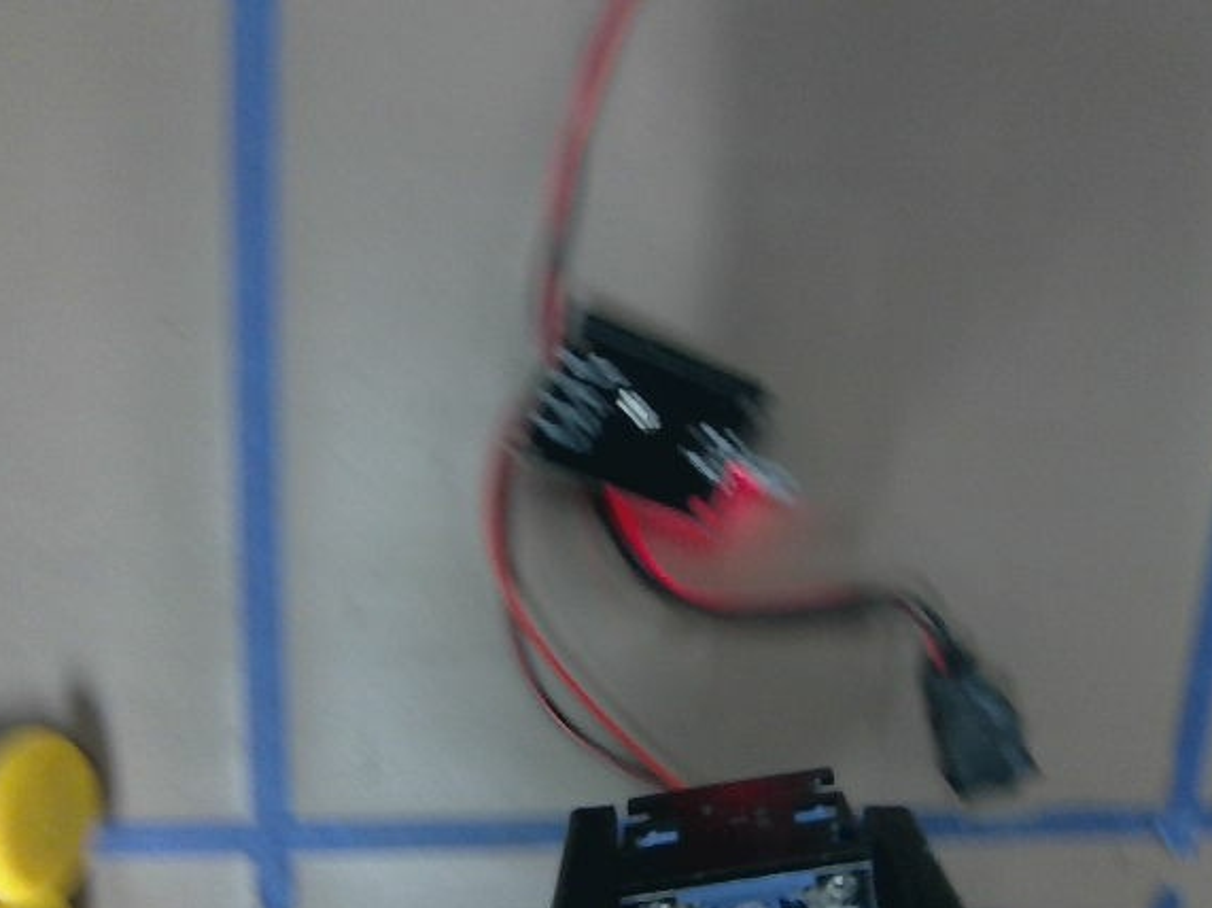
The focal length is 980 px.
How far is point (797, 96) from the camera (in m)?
0.22
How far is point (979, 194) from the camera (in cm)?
22.6
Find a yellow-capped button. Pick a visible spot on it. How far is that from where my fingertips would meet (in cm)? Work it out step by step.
Where the fingertips would meet: at (738, 865), depth ≈ 16.0 cm
Yellow-capped button: at (41, 800), depth ≈ 21.9 cm
Forward = object depth - fingertip depth = 21.9 - 16.0 = 5.9 cm
Right of the fingertips ≈ -15.1 cm
Down from the fingertips ≈ 0.7 cm
Distance = sqrt(forward^2 + right^2 + down^2) = sqrt(5.9^2 + (-15.1)^2 + 0.7^2) = 16.2 cm
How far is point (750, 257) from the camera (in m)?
0.23
